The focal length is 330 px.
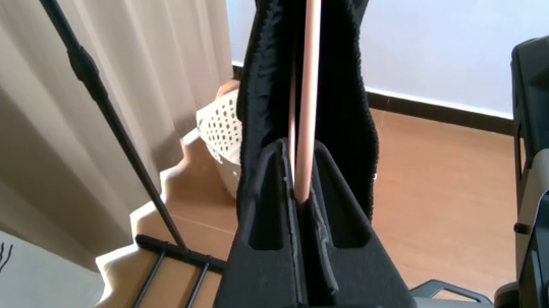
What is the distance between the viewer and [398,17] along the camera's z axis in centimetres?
128.1

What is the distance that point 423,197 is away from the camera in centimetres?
132.2

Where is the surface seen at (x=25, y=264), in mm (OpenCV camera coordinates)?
(-426, 191, 554)

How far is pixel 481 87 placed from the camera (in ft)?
4.511

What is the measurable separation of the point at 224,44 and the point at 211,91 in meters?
0.236

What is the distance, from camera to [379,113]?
163.7cm

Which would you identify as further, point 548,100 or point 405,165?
point 405,165

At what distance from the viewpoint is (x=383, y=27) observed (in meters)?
1.333

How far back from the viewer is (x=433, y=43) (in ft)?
4.287

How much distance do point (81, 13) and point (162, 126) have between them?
511 mm

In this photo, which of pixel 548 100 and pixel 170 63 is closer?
pixel 548 100

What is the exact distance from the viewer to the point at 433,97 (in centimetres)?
148.5

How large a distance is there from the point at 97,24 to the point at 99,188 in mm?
452

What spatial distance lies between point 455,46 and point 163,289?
1.381 metres

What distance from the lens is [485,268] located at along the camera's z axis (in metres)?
1.132

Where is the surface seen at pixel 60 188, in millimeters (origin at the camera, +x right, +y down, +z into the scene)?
(-536, 87, 818)

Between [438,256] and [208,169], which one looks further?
[208,169]

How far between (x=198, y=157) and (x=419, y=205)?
3.070ft

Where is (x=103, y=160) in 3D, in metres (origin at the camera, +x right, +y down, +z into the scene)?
(-0.521, 0.019, 1.002)

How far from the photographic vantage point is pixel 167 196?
1.333 meters

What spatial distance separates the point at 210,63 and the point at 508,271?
4.669 feet

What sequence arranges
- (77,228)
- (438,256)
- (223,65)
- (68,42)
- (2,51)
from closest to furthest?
(68,42)
(2,51)
(77,228)
(438,256)
(223,65)

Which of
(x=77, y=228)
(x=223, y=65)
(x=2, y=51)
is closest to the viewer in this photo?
(x=2, y=51)
